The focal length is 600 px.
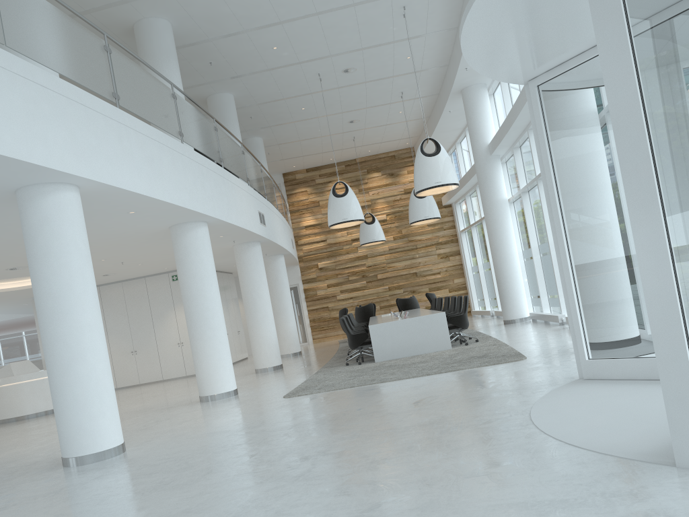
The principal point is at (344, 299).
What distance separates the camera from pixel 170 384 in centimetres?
1585

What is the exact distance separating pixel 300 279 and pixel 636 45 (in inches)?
797

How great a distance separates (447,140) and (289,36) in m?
9.66

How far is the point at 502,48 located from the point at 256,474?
413 centimetres

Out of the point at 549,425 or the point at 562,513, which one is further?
the point at 549,425

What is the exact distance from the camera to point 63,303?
6.50 m

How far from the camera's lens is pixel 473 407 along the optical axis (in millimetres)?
5756

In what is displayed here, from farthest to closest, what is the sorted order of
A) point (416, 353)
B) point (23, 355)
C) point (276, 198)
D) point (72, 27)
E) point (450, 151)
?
1. point (23, 355)
2. point (450, 151)
3. point (276, 198)
4. point (416, 353)
5. point (72, 27)

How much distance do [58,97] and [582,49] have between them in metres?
5.34

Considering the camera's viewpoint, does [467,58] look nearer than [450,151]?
Yes

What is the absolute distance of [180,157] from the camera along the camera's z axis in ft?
30.4

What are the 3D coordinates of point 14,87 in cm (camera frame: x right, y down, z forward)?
(-318, -204, 575)

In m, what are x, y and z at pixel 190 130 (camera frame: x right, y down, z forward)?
(-2.59, -2.83, 10.01)

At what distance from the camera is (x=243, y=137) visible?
17830 mm

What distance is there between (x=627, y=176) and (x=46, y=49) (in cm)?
607

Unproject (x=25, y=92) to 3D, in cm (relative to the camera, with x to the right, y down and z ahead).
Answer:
(-315, -205, 590)

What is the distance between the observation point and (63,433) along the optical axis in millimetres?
6509

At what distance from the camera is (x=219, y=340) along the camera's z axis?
10331mm

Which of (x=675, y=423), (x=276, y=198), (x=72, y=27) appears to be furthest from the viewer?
(x=276, y=198)

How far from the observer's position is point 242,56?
12.5 meters

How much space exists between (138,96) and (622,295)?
6.72 m

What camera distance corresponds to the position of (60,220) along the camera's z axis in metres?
6.56

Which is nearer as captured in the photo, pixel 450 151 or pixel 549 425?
pixel 549 425
